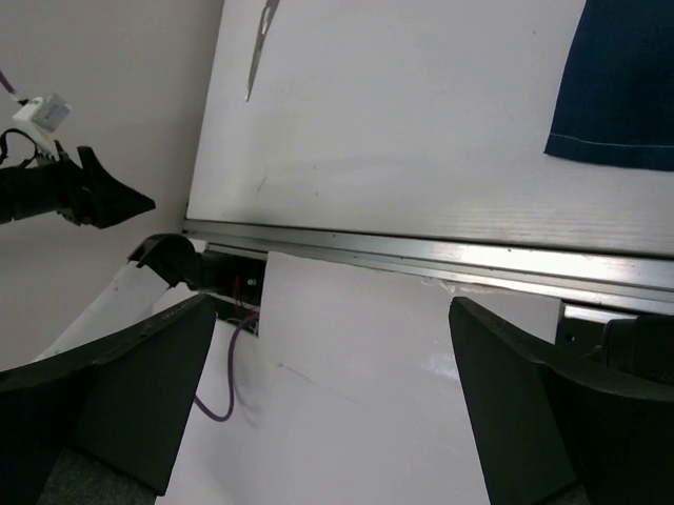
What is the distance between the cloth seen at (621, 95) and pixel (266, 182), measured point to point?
48.5 cm.
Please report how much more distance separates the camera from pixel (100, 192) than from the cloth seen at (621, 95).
20.4 cm.
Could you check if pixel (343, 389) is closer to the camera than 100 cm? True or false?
True.
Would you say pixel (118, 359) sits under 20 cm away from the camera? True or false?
True.
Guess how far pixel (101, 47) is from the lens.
77.3 cm.
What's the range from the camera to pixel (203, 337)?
13.9 cm.
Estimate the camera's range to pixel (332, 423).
48.5 cm.
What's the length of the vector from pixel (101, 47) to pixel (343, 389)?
77.2 cm.
